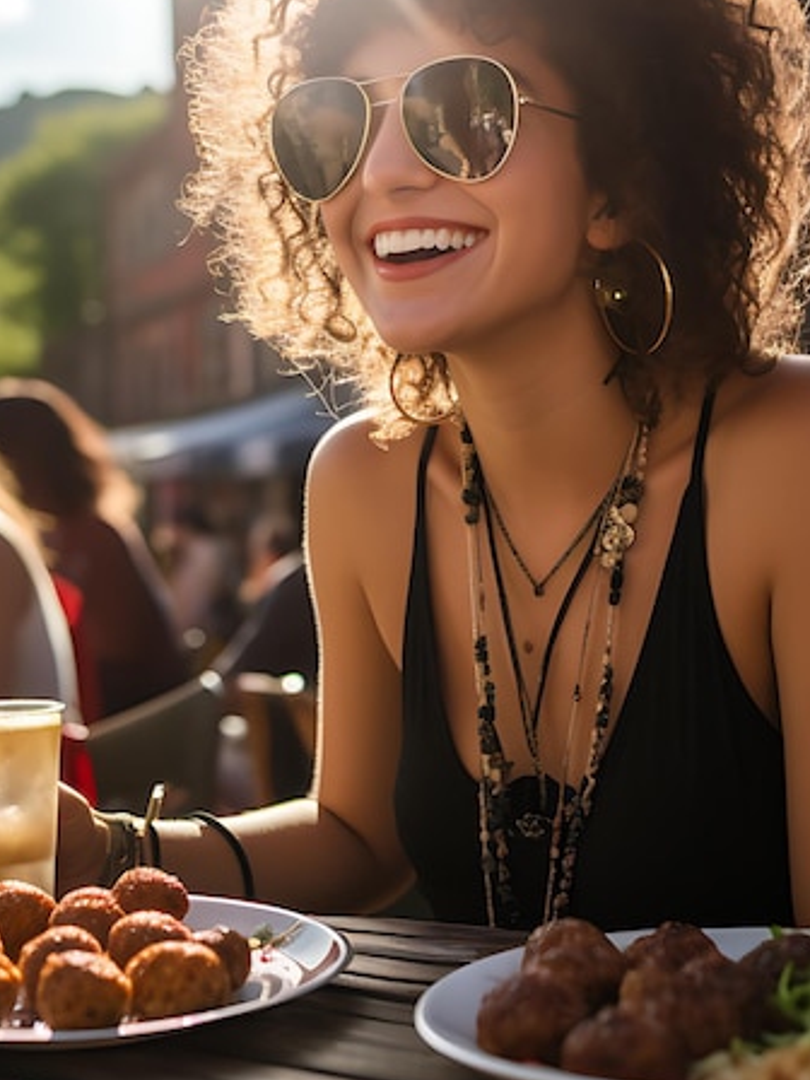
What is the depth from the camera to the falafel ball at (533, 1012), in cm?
130.9
